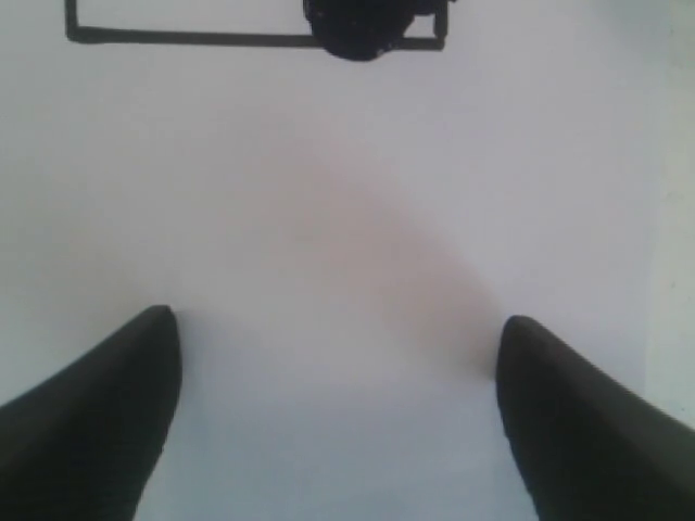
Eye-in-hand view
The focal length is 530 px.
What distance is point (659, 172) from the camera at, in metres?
0.124 metres
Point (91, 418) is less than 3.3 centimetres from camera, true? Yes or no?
no
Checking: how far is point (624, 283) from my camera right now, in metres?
0.126 metres
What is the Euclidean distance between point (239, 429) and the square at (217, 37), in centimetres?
8.8 centimetres
